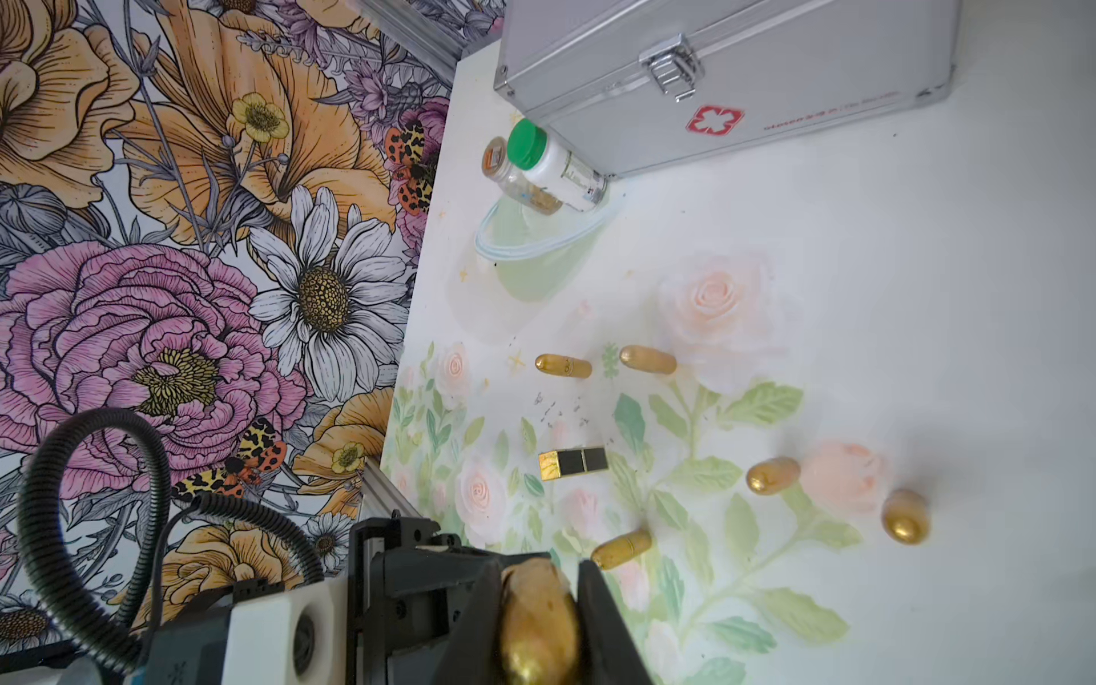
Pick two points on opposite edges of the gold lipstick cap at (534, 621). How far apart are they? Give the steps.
True size ≈ 1.5 cm
Edges: (502, 621), (578, 621)
Size in the image = 578 - 502 = 76 px
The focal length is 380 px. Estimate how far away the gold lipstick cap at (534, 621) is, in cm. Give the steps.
Distance from the camera = focal length × true size / size in the image = 380 × 1.5 / 76 = 7.5 cm
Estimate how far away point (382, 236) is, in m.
0.706
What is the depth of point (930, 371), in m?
0.234
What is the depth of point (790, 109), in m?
0.268
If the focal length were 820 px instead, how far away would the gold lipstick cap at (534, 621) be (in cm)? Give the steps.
Distance from the camera = focal length × true size / size in the image = 820 × 1.5 / 76 = 16.2 cm
